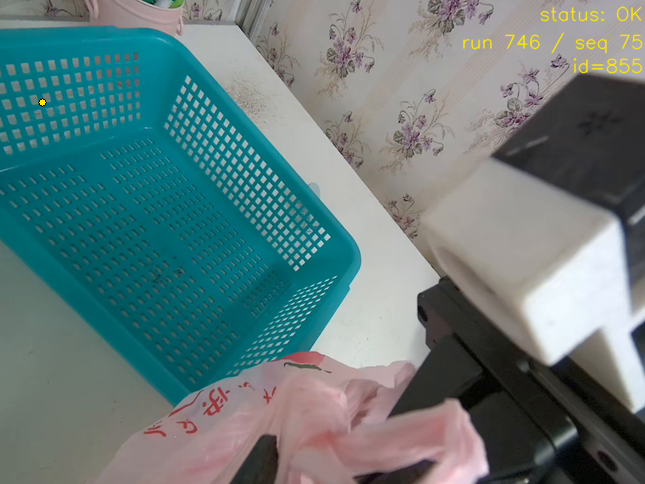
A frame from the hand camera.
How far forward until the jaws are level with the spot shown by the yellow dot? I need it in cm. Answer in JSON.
{"result_cm": 27.3}
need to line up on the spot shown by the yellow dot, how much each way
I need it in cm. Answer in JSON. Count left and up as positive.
{"left_cm": 28.4, "up_cm": 8.4}
